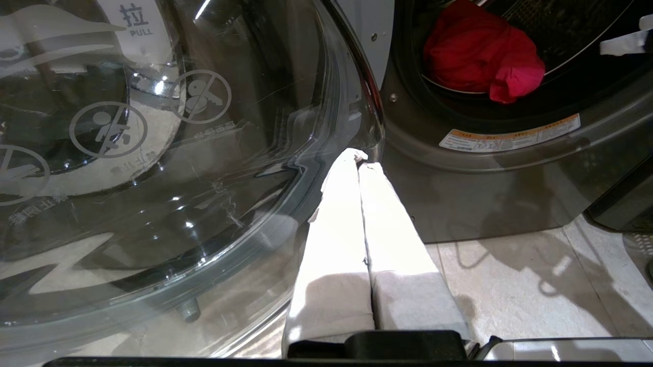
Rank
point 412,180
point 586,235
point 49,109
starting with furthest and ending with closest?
point 586,235 > point 412,180 > point 49,109

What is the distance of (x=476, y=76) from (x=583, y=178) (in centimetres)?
30.2

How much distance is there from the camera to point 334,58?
30.5 cm

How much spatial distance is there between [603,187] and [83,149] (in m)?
0.875

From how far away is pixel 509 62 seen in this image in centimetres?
57.2

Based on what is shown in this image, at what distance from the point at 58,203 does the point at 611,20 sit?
0.780 metres

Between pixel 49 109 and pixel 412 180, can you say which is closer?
pixel 49 109

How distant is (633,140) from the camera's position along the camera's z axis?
1.859 ft

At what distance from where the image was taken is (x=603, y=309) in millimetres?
714

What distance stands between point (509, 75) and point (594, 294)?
21.46 inches

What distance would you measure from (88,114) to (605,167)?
800 mm

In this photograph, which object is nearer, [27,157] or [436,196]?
[27,157]

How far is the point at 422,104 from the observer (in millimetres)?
499

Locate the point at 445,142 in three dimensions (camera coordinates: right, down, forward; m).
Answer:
(0.204, -0.074, 0.566)

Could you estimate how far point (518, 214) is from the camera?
72.9 centimetres

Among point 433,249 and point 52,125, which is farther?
point 433,249

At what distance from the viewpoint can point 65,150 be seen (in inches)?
9.82

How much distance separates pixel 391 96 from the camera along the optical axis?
1.590ft

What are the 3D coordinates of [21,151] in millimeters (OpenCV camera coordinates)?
(-212, -24, 233)

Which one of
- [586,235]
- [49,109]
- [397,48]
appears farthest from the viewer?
[586,235]

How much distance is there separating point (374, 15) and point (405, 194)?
0.380 m

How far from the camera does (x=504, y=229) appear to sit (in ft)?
2.551

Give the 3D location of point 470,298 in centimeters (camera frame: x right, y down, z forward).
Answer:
(31.8, 24.9, 72.9)
